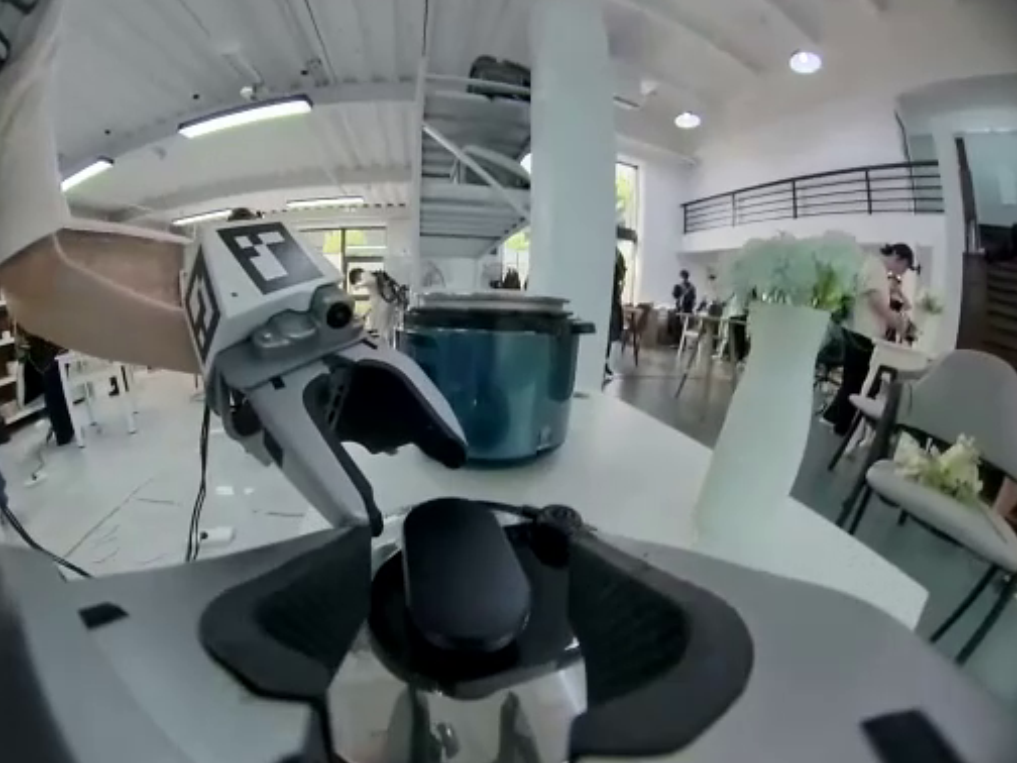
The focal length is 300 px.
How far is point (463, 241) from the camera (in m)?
2.13
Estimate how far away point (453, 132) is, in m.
1.26
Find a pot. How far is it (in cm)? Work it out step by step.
Location: (497, 374)
Opposite edges: (477, 463), (503, 292)
Span in the image = sqrt((503 - 477)**2 + (463 - 292)**2) = 173 px
Real span ~ 19.8 cm
Depth = focal length * real span / span in the image = 300 * 19.8 / 173 = 34.3 cm
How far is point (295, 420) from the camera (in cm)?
13.6
